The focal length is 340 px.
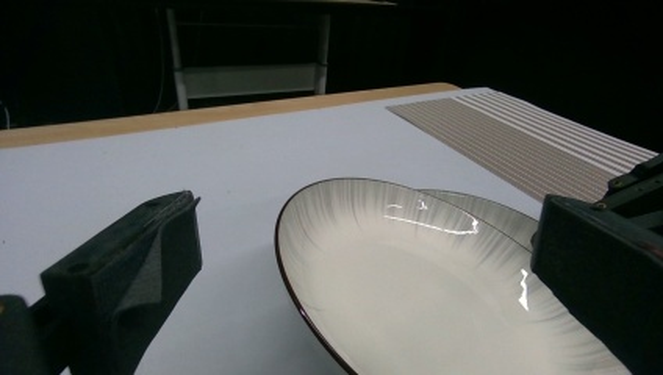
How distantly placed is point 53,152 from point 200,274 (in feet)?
0.786

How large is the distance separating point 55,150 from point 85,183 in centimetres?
8.0

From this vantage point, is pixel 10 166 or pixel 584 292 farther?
pixel 10 166

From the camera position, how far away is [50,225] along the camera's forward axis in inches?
10.07

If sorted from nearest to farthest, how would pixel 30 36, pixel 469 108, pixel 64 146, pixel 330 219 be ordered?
pixel 330 219
pixel 64 146
pixel 469 108
pixel 30 36

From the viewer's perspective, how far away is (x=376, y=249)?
24.4 cm

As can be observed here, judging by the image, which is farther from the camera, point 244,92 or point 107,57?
point 244,92

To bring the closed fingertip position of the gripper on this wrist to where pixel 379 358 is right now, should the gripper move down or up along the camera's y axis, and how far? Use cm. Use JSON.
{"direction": "down", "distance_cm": 8.5}

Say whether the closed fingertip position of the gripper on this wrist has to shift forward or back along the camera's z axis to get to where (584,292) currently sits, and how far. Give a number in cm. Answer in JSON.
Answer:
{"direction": "back", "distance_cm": 3.8}

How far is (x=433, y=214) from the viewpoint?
274mm

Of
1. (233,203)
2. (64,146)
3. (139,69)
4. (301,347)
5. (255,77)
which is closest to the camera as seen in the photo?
(301,347)

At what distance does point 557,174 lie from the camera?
407mm

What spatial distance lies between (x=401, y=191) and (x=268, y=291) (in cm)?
12.5

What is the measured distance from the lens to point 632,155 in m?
0.477

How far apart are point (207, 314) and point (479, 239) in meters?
0.208

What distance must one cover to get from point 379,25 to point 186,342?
1.790 m

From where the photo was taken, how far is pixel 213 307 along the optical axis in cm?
21.5

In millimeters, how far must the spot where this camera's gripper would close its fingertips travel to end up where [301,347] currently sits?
125

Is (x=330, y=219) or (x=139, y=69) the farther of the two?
(x=139, y=69)

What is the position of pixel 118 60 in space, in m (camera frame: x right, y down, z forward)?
(-0.893, -0.534, 1.406)

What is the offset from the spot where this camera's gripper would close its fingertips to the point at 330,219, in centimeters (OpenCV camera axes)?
(-1.0, 1.4, 11.8)

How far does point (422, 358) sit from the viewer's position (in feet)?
0.620

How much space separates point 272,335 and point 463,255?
0.153 meters

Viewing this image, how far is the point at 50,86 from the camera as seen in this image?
4.533 feet

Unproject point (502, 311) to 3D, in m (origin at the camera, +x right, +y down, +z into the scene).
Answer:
(0.113, 0.082, 0.223)

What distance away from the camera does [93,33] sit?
1302 millimetres

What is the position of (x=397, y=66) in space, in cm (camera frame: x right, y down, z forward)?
(31.0, -57.2, 159.3)
